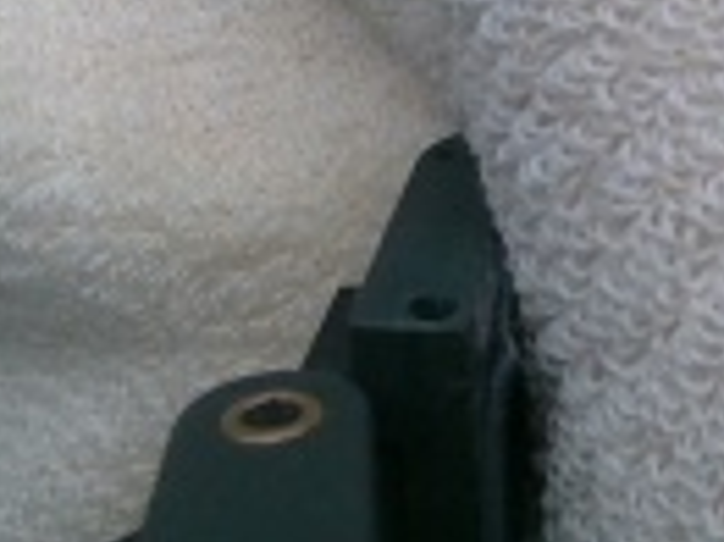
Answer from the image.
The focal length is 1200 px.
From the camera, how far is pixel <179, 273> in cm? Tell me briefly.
The camera sees pixel <179, 273> at a depth of 10.3 centimetres.
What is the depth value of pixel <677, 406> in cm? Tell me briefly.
Looking through the camera, pixel <677, 406> is about 7.6 centimetres away.
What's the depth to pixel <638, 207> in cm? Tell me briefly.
Measured from the camera, pixel <638, 207> is 7.6 centimetres away.
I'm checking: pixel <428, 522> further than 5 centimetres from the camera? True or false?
true
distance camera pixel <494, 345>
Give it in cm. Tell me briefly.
The camera is separated from pixel <494, 345> by 7.8 centimetres.
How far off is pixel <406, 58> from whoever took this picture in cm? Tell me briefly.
From the lens, pixel <406, 58> is about 9.8 centimetres away.
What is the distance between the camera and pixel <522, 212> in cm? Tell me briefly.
In camera coordinates, pixel <522, 212> has a depth of 8.2 centimetres.
